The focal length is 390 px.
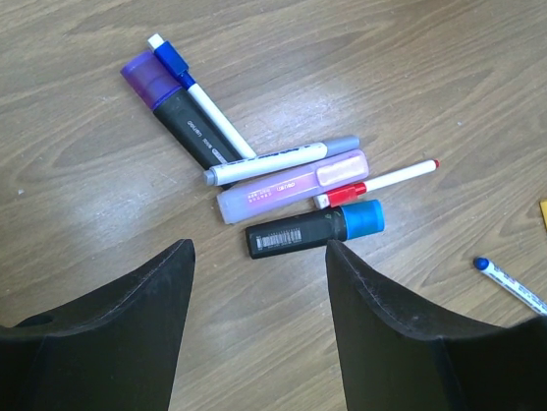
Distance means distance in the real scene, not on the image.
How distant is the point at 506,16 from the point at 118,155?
35.8cm

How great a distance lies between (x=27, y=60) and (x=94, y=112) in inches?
2.07

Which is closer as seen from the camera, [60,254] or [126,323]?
[126,323]

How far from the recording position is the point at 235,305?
0.284 metres

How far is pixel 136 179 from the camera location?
0.267 metres

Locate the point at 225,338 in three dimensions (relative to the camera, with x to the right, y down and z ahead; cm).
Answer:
(-3.5, 9.7, 28.2)

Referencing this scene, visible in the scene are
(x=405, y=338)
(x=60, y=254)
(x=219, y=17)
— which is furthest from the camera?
(x=219, y=17)

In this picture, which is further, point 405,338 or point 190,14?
point 190,14

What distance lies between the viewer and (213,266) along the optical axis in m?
0.280

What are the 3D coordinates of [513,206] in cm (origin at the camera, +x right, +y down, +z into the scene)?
(21.8, 0.1, 34.6)

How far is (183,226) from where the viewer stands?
27.5 centimetres

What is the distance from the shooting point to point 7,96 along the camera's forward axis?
24.7 cm

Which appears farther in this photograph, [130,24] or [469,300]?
[469,300]

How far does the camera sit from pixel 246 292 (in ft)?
0.939

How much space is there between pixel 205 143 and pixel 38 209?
118mm

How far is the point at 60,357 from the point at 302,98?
0.266m

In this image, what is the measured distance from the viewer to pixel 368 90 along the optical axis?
1.017ft

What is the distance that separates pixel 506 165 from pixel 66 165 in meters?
0.361

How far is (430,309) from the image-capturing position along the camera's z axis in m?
0.082

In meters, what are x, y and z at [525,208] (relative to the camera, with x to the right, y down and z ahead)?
(0.233, 0.003, 0.350)

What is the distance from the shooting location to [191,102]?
262 millimetres

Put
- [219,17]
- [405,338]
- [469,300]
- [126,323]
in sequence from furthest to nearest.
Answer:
[469,300] → [219,17] → [126,323] → [405,338]

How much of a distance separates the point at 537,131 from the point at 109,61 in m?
0.372
